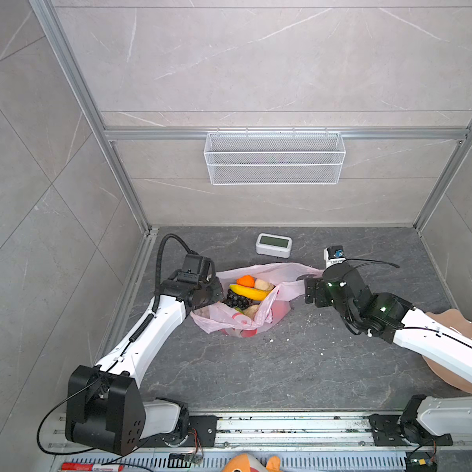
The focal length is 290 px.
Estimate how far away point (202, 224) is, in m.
1.265
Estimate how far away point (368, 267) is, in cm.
110.3
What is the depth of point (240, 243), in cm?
117.6
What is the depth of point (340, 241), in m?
1.178
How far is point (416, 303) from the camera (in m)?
0.998
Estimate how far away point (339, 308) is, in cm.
60.9
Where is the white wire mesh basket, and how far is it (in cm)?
(229, 163), 89.9 cm
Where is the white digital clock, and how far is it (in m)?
(271, 245), 1.107 m
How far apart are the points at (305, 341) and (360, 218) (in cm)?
61.3
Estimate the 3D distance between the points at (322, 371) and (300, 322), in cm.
16.8
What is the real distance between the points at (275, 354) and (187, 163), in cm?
72.6
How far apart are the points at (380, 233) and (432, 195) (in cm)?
24.1
